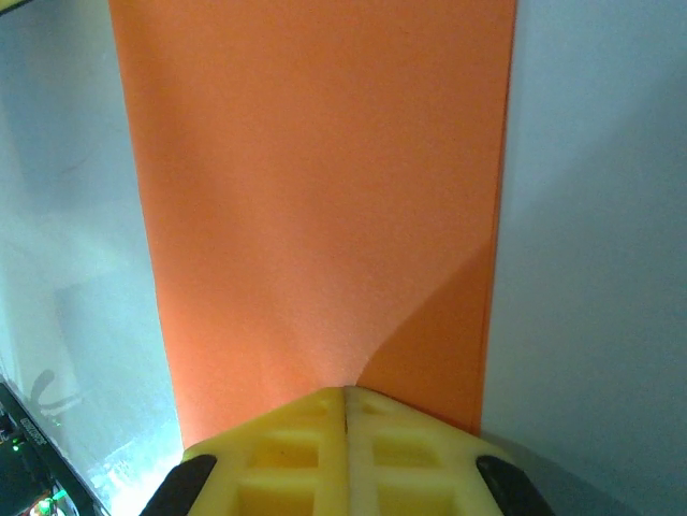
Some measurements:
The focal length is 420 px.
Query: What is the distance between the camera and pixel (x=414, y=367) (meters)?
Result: roughly 0.079 meters
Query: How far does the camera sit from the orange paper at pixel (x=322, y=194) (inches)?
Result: roughly 3.2 inches
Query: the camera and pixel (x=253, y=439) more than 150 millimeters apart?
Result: no
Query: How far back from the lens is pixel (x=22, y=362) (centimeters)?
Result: roughly 32.7 centimeters
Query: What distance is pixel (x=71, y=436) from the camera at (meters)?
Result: roughly 0.298 meters
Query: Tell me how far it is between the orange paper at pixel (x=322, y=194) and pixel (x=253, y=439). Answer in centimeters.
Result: roughly 4.5 centimeters
